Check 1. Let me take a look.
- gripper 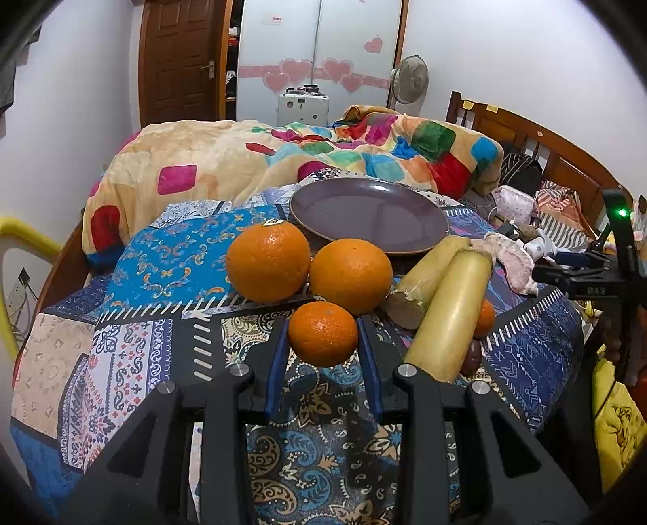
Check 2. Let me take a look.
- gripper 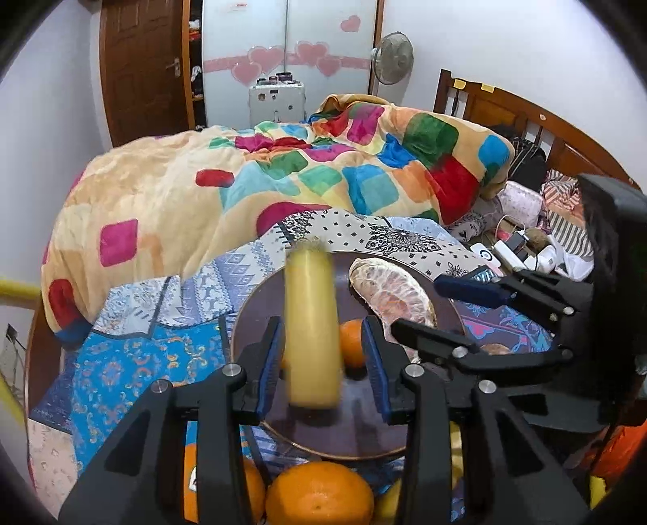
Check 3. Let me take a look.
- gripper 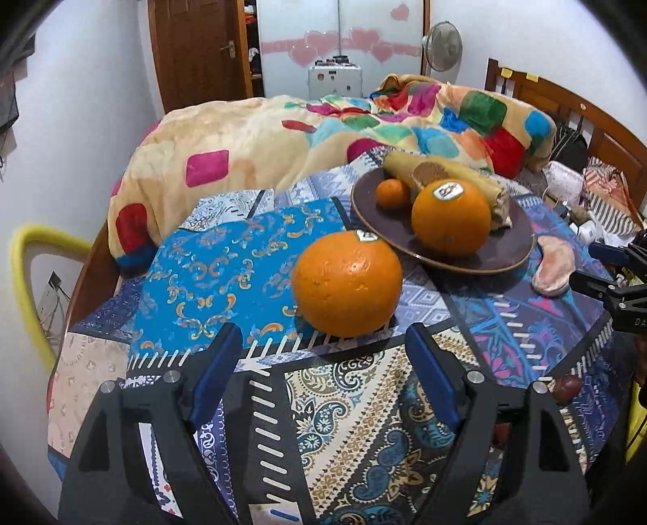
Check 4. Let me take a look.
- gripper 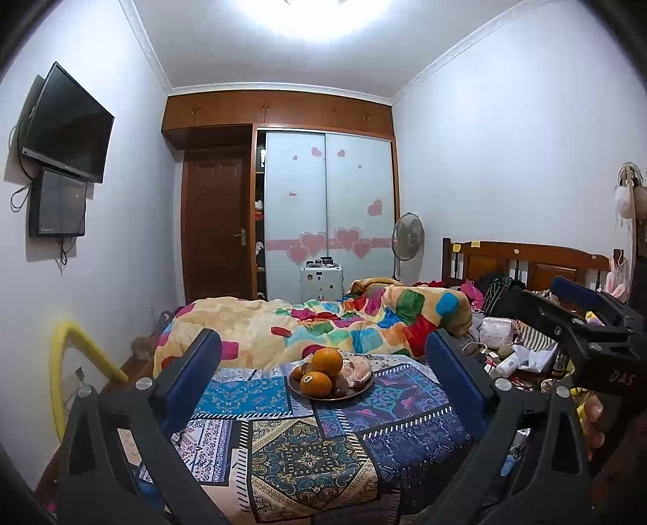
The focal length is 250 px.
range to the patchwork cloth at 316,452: 12.0in
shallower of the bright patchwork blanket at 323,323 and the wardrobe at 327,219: the bright patchwork blanket
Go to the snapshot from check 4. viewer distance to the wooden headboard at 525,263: 45.3in
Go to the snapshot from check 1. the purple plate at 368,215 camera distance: 12.0in
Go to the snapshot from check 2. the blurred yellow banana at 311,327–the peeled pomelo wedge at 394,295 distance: 4.0in
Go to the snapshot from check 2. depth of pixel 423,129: 22.3in
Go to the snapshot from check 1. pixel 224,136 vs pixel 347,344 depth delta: 22.1in
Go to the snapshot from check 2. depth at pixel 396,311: 7.9in
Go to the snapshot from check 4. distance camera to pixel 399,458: 10.6in
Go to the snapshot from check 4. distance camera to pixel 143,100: 53.4in
